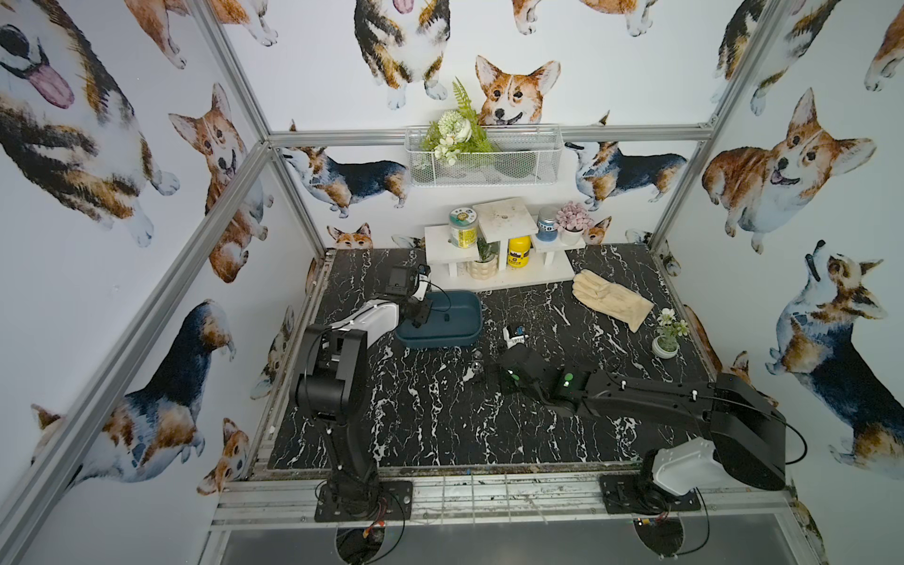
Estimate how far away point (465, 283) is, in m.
1.13
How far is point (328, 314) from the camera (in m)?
1.07
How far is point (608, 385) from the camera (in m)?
0.56
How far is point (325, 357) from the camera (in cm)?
55.5
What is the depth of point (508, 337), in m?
0.76
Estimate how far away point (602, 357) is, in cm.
97.1
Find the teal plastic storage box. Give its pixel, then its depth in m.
(455, 319), 1.054 m
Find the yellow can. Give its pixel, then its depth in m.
(520, 247), 1.095 m
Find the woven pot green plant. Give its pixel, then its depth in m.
(485, 268), 1.081 m
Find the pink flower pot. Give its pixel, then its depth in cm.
(571, 221), 94.6 cm
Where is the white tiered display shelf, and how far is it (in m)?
(508, 249), 1.099 m
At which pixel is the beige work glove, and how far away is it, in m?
(622, 304), 1.084 m
